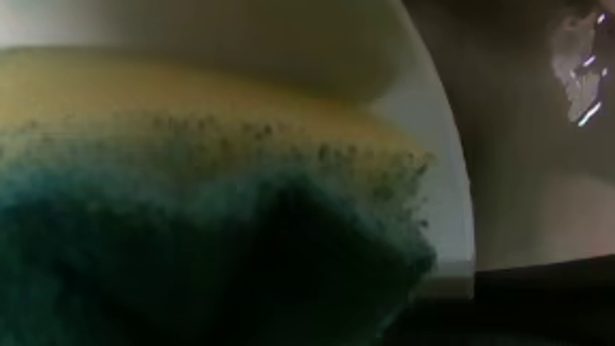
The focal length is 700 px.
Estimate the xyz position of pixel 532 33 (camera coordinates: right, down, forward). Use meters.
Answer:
(0.039, -0.025, 0.136)

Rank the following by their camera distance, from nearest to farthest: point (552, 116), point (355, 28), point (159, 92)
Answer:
point (159, 92), point (355, 28), point (552, 116)

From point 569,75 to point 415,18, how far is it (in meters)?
0.05

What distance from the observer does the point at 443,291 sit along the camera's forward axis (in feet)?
0.37

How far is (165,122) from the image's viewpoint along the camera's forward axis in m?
0.08

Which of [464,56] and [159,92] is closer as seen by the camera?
[159,92]

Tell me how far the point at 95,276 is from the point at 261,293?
2.1cm

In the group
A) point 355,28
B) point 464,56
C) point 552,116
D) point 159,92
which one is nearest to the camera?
point 159,92

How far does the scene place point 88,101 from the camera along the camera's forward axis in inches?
2.89

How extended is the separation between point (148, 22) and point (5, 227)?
2.9 cm

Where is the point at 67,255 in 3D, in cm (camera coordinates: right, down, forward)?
(-2.6, 0.9, 7.2)

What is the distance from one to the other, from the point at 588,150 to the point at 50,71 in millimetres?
124

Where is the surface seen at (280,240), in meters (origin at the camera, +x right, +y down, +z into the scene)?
(-0.004, 0.008, 0.084)

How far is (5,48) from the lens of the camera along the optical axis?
0.239 feet

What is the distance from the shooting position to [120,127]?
0.241ft

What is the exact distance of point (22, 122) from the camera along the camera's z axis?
6.9 cm

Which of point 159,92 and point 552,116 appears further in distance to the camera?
point 552,116

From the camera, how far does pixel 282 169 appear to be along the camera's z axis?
83 mm

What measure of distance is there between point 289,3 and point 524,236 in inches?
3.49

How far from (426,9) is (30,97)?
0.225ft

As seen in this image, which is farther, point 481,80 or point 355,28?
point 481,80

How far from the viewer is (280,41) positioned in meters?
0.09

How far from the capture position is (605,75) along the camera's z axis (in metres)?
0.16
